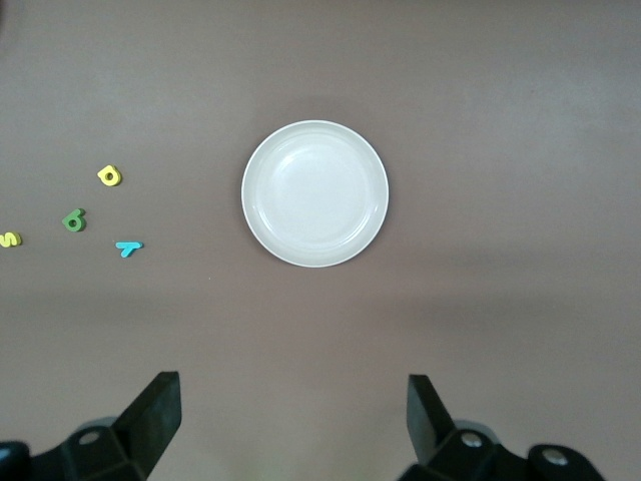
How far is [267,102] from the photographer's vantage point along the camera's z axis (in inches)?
20.59

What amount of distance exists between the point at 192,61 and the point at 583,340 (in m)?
0.697

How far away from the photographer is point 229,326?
585mm

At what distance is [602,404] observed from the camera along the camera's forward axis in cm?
60.6

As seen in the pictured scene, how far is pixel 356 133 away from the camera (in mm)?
506

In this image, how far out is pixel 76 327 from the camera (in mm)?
584

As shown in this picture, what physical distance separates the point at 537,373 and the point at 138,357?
24.37 inches

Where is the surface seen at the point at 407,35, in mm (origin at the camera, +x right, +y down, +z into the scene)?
(111, -272, 508)

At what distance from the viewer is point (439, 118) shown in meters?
0.528

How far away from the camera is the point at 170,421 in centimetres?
14.3

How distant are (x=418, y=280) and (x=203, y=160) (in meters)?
0.351

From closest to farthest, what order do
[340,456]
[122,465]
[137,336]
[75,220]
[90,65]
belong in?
[122,465] → [90,65] → [75,220] → [137,336] → [340,456]

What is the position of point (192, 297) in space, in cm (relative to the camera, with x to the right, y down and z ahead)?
(-19.4, 8.2, 57.6)

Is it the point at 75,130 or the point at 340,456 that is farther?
the point at 340,456

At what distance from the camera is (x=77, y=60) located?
1.674 ft

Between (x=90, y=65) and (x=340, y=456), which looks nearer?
(x=90, y=65)

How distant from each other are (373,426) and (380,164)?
0.410 m

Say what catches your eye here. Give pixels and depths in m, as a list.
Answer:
- beige plate (313,194): 0.543 m
